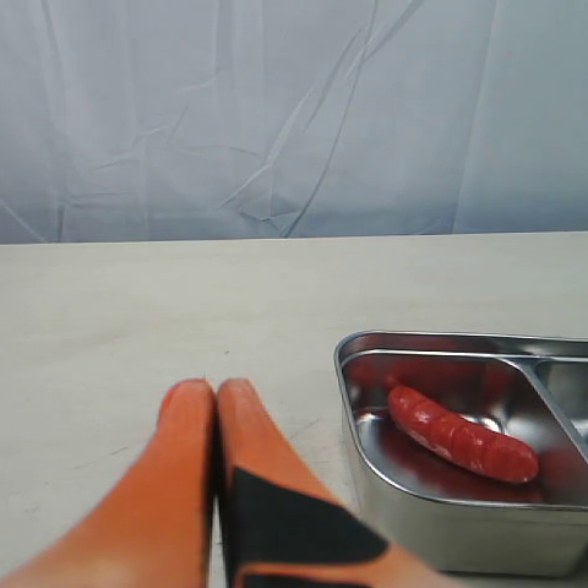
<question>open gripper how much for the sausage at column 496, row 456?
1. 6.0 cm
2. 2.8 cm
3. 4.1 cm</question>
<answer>2</answer>
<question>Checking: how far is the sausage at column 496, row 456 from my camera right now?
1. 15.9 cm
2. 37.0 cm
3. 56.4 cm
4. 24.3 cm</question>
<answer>2</answer>
